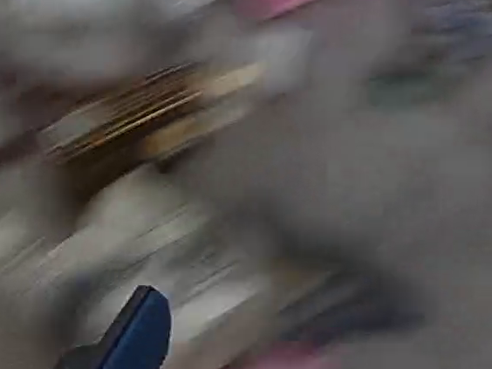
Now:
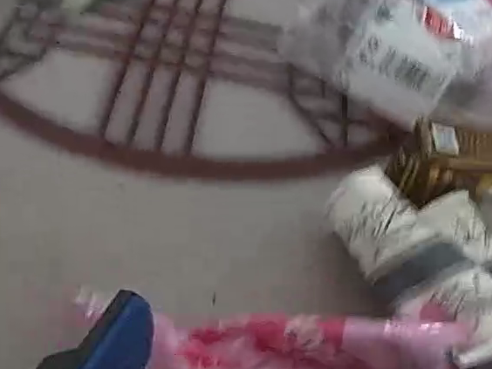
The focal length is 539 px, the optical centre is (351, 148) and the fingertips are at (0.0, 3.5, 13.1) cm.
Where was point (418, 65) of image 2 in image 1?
[72, 21]
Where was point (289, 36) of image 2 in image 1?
out of view
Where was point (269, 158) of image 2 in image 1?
out of view
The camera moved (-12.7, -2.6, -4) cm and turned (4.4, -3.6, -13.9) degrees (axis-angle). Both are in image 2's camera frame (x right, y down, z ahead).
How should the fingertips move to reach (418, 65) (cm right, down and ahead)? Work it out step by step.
In image 1: (72, 21)
Lens distortion: too large to triangulate
Estimated depth ≈ 26.3 cm
Right of the camera = (x - centre x) * depth / focal length = (418 - 351) * 26.3 / 539 = 3.3 cm
Down from the camera = (y - centre y) * depth / focal length = (65 - 148) * 26.3 / 539 = -4.0 cm
Offset = (right, down, depth) - fingertips = (3.3, -4.0, 26.3) - (0.0, 3.5, 13.1) = (3.3, -7.5, 13.2) cm
Between the fingers? no
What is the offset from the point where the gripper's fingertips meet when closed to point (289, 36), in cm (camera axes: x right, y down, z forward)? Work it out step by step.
In image 1: out of view, so can't triangulate
Estimated depth ≈ 26.7 cm
Right of the camera ≈ -3.2 cm
Down from the camera ≈ -5.7 cm
Offset = (right, down, depth) - fingertips = (-3.2, -5.7, 26.7) - (0.0, 3.5, 13.1) = (-3.2, -9.2, 13.6) cm
Between the fingers? no
